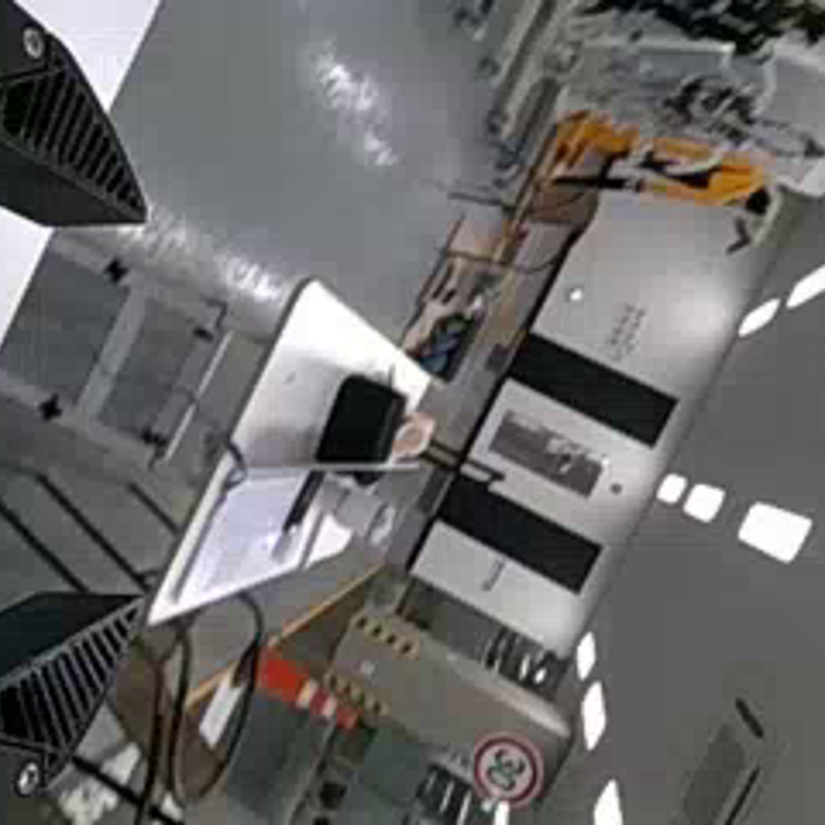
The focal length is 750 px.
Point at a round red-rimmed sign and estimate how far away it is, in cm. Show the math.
Position in the image: (503, 761)
Endpoints: (476, 771), (541, 771)
Span in the image = 541 − 476 = 65 px
True span ≈ 40.5 cm
Distance from the camera = focal length × true span ÷ span in the image = 750 × 40.5 ÷ 65 = 467.3 cm
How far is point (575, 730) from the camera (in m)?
7.422
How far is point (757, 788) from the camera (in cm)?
352.3
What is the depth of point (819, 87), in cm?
531.0
